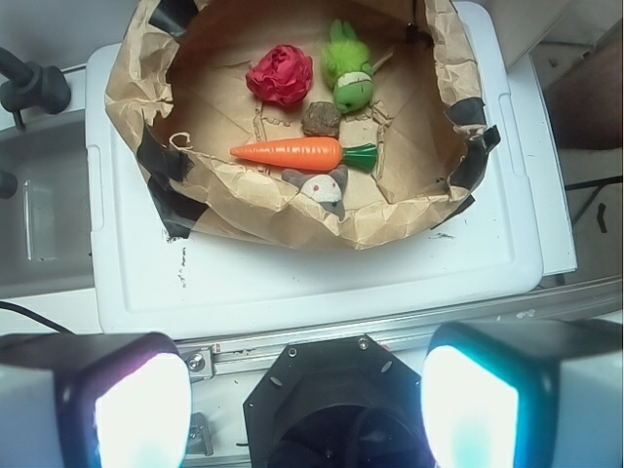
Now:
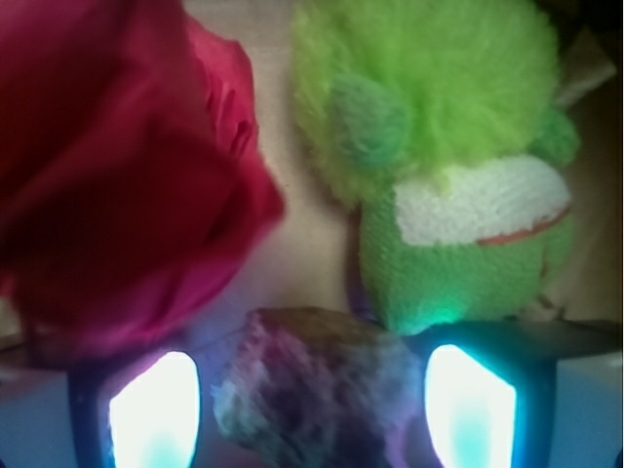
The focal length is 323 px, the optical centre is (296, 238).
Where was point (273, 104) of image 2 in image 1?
[315, 65]
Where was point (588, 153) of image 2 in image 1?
[403, 75]
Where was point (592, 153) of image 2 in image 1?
[405, 75]
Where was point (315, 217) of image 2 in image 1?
[323, 90]
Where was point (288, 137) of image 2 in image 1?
[318, 72]
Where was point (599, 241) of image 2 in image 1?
[407, 100]
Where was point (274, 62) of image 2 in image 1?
[316, 56]
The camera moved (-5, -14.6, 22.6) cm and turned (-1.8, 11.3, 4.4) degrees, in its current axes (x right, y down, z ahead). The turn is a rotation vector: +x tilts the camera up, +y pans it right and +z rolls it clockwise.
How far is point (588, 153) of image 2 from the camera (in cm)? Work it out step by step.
Match in image 1: (403, 75)
Lens distortion: too large to triangulate
Depth ≈ 8.0 cm
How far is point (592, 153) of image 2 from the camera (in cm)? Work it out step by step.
Match in image 1: (405, 75)
Lens distortion: too large to triangulate
Depth ≈ 8.0 cm
